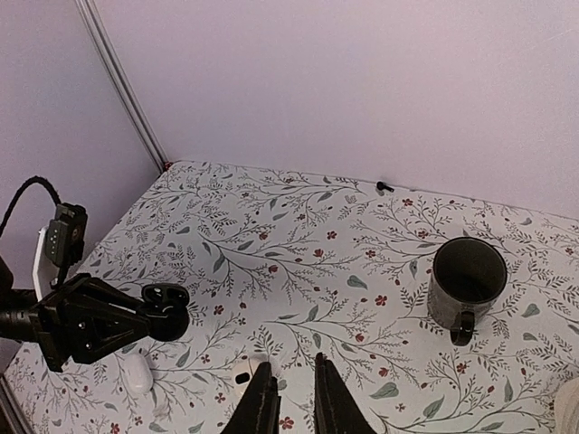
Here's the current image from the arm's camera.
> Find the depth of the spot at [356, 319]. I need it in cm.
38.2
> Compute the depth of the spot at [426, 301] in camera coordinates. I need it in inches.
14.8
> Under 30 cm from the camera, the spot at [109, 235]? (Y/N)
N
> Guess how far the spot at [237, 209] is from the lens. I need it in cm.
59.4
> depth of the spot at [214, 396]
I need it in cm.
34.3
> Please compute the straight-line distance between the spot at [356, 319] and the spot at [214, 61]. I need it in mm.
499
